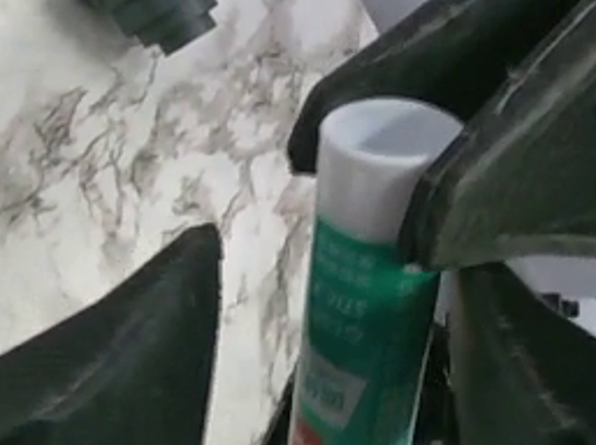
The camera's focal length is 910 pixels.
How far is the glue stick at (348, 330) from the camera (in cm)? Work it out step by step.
True size ≈ 1.8 cm
Endpoints: (304, 325), (430, 341)
Apparent size = √((430 − 304)² + (341 − 325)²) = 127 px
Distance from the camera = focal length × true size / apparent size = 910 × 1.8 / 127 = 12.9 cm
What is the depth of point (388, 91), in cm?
12.9
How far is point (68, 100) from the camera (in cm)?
43.6
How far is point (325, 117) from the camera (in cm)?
12.5
